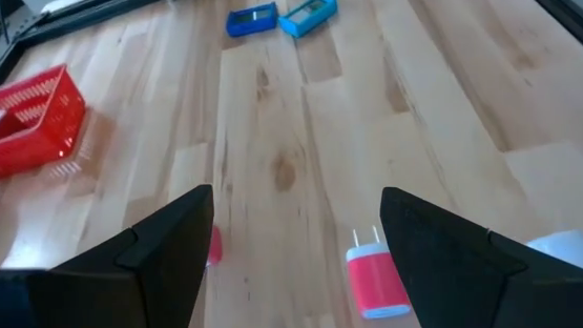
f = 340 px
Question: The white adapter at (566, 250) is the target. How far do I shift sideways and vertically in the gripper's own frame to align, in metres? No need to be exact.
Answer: It's 0.14 metres right and 0.05 metres down.

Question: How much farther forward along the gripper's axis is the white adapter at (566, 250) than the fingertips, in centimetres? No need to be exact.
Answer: About 4 centimetres, forward only.

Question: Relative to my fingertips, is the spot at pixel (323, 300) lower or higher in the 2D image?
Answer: In the 2D image, the spot at pixel (323, 300) appears lower than the fingertips.

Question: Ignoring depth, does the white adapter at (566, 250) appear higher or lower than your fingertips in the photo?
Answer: The white adapter at (566, 250) is lower in the photo.

